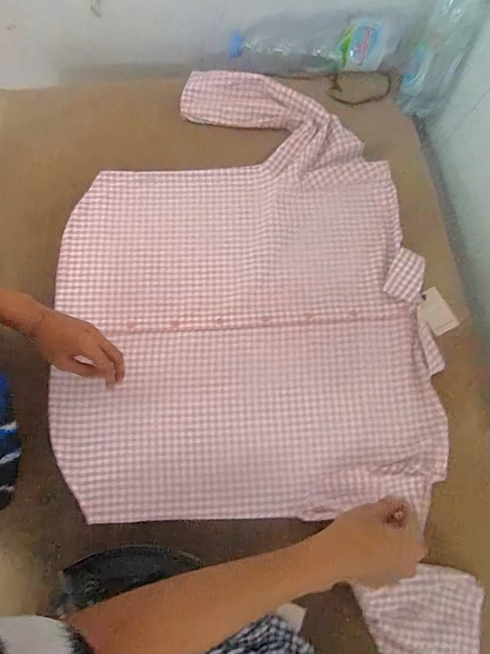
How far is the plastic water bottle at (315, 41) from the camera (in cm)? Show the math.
Edge pixels: (229, 44), (401, 39)
Physical span ~ 35.0 cm
Apparent span = sqrt((401 - 229)**2 + (44 - 39)**2) = 172 px
Focal length ~ 370 px
Distance = focal length * physical span / apparent span = 370 * 35.0 / 172 = 75.3 cm
